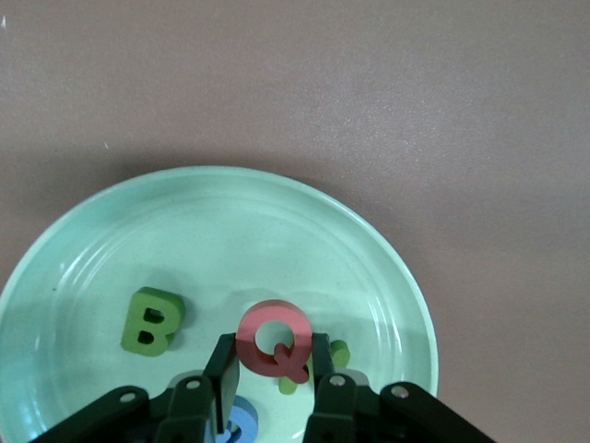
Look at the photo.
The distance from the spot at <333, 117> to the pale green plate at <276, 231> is 5.9 cm.
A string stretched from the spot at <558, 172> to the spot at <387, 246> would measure 9.9 cm.
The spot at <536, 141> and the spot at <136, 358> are 22.2 cm apart.
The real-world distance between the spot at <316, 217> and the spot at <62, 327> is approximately 13.0 cm.
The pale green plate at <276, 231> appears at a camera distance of 16.7 cm.
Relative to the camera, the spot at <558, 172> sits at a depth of 17.2 cm.
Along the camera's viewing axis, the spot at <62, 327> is 16.6 cm out.
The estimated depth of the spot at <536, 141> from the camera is 16.9 cm.
